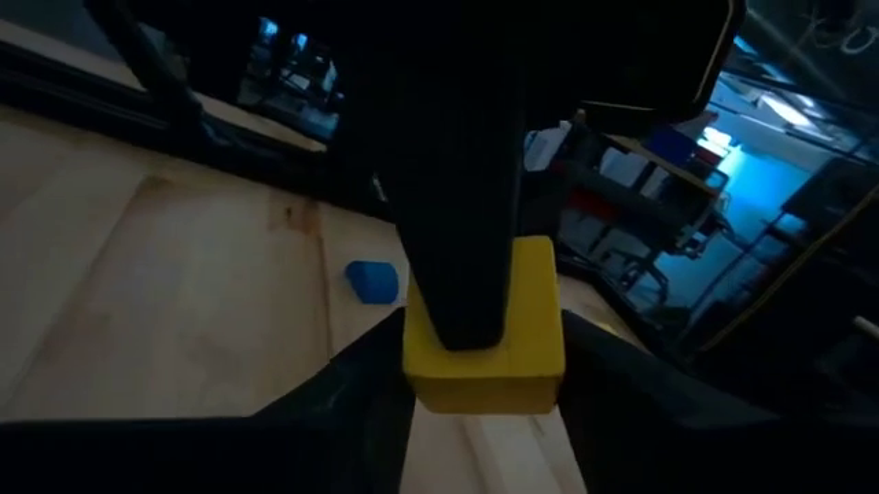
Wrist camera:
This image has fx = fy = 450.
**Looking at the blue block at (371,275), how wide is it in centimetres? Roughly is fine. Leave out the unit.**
4

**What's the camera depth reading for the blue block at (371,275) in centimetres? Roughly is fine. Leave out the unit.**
35

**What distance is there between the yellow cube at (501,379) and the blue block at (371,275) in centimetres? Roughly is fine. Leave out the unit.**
27

